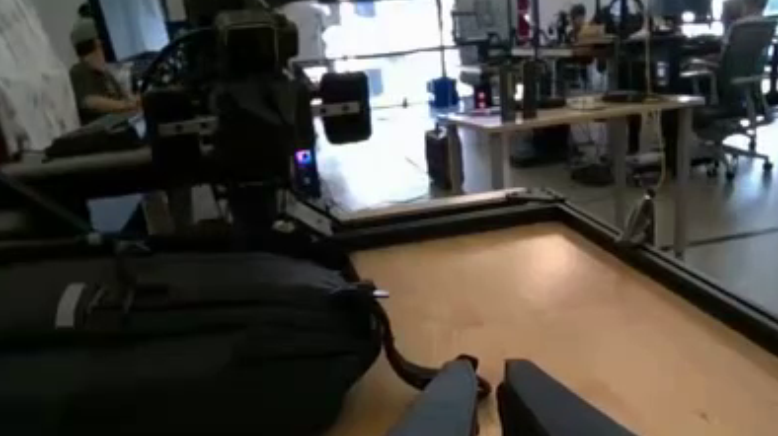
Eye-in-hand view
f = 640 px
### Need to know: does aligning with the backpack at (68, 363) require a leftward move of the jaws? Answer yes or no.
Yes

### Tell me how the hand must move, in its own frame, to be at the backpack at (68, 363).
7.8 in left, 4.0 in down, 7.8 in forward

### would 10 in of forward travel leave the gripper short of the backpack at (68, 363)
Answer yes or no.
No

